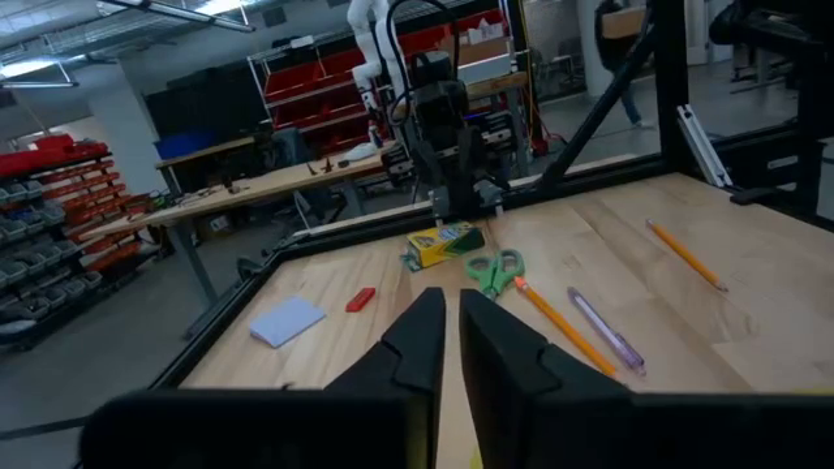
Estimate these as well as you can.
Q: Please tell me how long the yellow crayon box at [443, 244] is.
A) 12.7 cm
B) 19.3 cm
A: A
